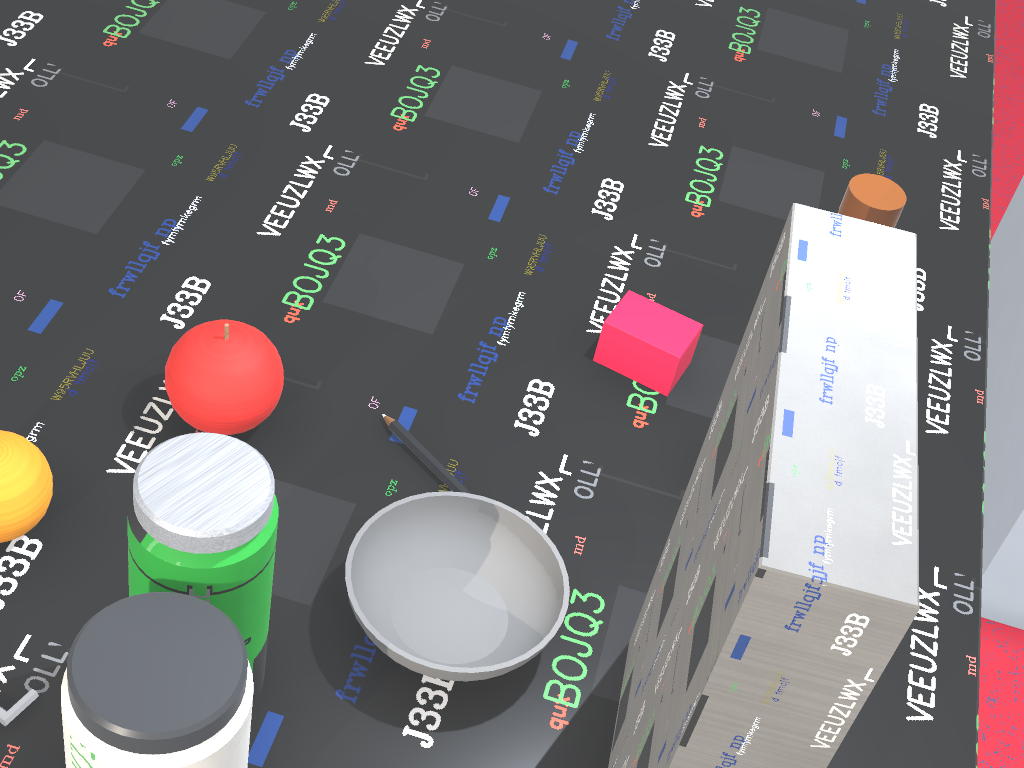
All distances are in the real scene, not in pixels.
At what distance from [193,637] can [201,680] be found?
0.022 m

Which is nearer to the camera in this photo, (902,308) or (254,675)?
(902,308)

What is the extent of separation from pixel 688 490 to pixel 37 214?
50.8 centimetres

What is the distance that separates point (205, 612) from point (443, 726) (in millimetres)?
179

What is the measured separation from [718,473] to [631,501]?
274mm

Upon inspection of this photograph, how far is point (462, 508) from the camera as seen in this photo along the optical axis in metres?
0.835

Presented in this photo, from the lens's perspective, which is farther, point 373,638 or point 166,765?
point 373,638

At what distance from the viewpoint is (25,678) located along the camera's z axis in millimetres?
747

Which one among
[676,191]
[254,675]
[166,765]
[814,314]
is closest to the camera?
[814,314]

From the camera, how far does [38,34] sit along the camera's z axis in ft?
3.731

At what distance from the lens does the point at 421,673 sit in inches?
29.92

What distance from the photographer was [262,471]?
2.181ft

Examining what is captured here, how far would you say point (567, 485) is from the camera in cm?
89.9

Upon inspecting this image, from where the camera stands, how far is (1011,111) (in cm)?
297.2

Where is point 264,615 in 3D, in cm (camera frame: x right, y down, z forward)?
(-11.6, 10.9, 70.6)

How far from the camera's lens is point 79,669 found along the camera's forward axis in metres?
0.607

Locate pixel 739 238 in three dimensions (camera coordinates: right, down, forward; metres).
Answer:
(0.167, -0.107, 1.101)
